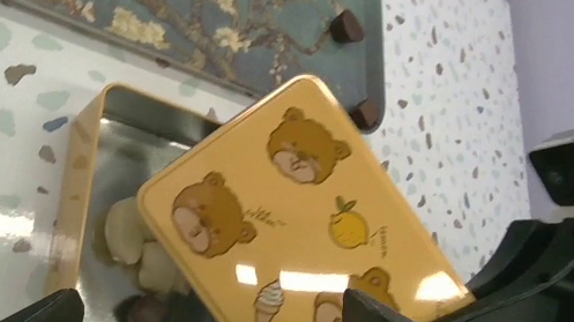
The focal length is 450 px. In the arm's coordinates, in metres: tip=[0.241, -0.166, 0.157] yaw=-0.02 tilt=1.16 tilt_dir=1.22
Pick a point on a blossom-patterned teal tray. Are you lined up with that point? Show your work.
Blossom-patterned teal tray: at (208, 9)
Spot straight below the gripper: (71, 309)
Gap right in the picture ~ 0.083 m
Gap up in the picture ~ 0.226 m
Picture right, in the arm's axes = (cos(yaw), sin(yaw)) = (cos(-0.02), sin(-0.02)) = (1.000, -0.020)
Picture up, in the arm's axes = (-sin(yaw), cos(yaw)) = (0.020, 1.000)
Move = gap right * picture right + gap up * picture up = 0.083 * (1.000, -0.020) + 0.226 * (0.020, 1.000) = (0.088, 0.224) m
Target = tip + move = (0.241, -0.166) + (0.088, 0.224) = (0.329, 0.058) m
Distance to move = sqrt(0.088**2 + 0.224**2) = 0.241 m
Lined up (within 0.02 m)? 0.241 >= 0.02, so no
